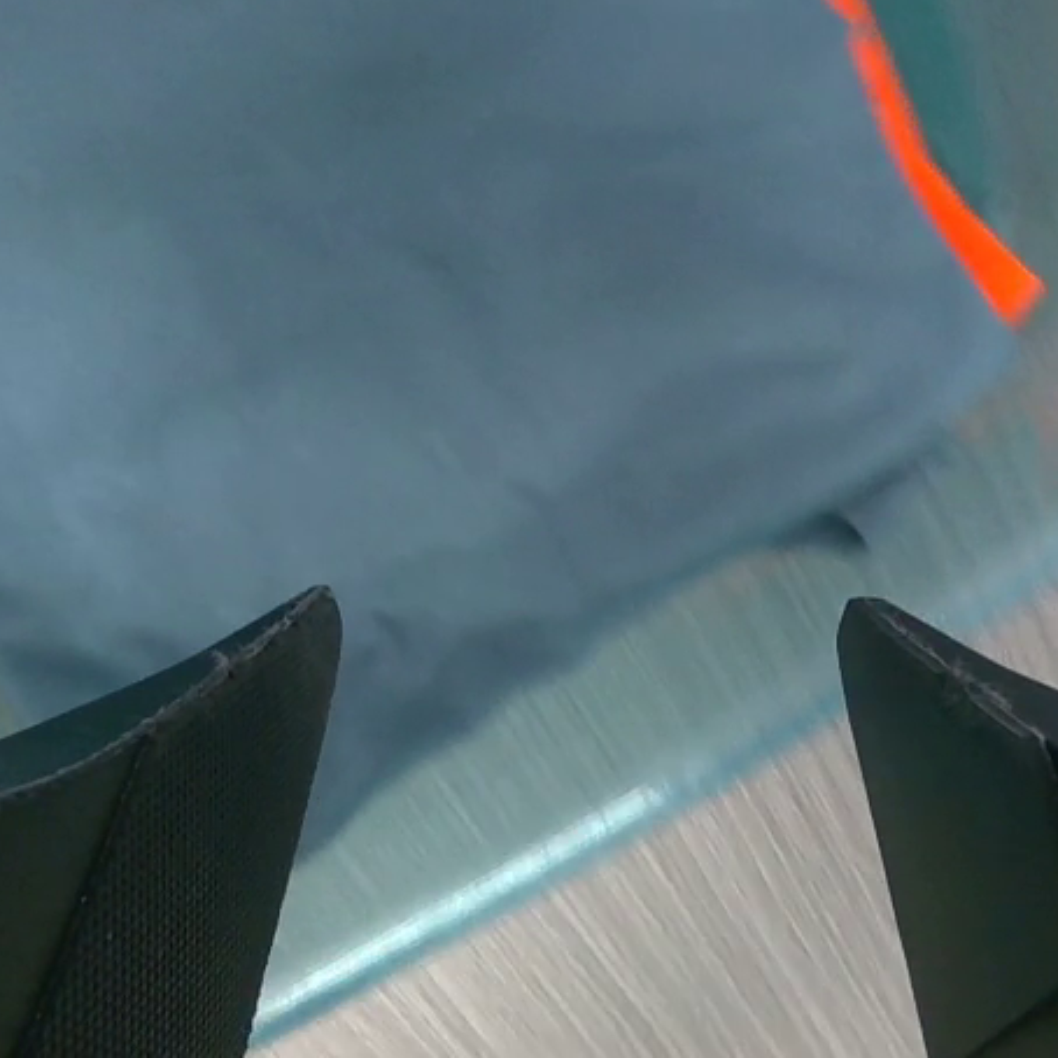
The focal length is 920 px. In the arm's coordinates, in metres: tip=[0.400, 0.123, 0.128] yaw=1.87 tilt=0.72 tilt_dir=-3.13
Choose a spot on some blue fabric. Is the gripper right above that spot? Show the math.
Blue fabric: pixel (478, 287)
Where the gripper would land: (517, 516)
Gap right in the picture ≈ -0.008 m
Gap up in the picture ≈ 0.055 m
Picture right, in the arm's axes = (cos(yaw), sin(yaw)) = (cos(1.87), sin(1.87)) = (-0.295, 0.956)
Picture up, in the arm's axes = (-sin(yaw), cos(yaw)) = (-0.956, -0.295)
Move = gap right · picture right + gap up · picture up = -0.008 · (-0.295, 0.956) + 0.055 · (-0.956, -0.295) = (-0.050, -0.024) m
Goal = tip + move = (0.400, 0.123) + (-0.050, -0.024) = (0.350, 0.099) m
Length of the move = √((-0.050)² + (-0.024)²) = 0.055 m
Lined up (within 0.02 m)? 0.055 ≥ 0.02, so no
